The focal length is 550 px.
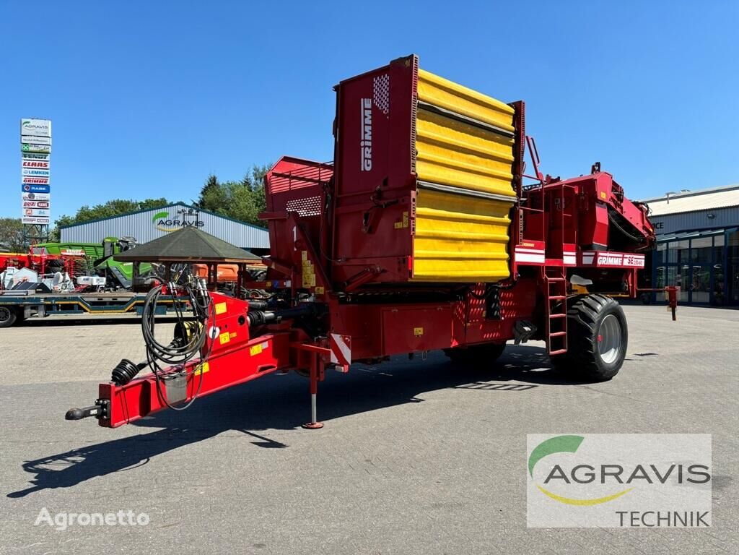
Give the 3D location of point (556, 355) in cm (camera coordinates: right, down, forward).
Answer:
(283, 118, 838)

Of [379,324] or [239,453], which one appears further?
[379,324]

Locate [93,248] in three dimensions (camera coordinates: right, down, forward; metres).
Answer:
(-12.31, -1.27, 24.75)

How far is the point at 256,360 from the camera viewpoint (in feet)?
18.4

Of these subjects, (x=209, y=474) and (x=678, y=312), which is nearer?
(x=209, y=474)

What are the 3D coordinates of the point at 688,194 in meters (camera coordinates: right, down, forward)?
(24.33, -6.31, 42.38)

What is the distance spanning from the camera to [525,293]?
26.9 feet

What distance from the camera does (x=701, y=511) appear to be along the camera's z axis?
3820 mm

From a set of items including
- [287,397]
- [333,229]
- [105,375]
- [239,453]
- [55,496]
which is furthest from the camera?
[105,375]

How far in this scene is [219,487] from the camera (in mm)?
4254

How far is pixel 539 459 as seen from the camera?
484 centimetres

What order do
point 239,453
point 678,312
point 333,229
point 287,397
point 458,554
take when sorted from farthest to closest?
point 678,312
point 287,397
point 333,229
point 239,453
point 458,554

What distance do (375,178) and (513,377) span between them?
15.1ft

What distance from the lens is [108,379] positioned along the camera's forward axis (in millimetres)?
8625

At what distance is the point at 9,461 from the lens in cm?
481

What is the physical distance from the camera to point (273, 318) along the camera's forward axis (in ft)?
19.5

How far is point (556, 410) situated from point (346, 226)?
3.28m

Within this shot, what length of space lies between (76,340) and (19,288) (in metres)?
6.31

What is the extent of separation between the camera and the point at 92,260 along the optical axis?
2422cm

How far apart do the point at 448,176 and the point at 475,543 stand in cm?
361

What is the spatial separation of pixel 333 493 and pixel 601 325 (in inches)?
229

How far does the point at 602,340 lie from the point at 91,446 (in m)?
7.13

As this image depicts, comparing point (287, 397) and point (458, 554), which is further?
point (287, 397)
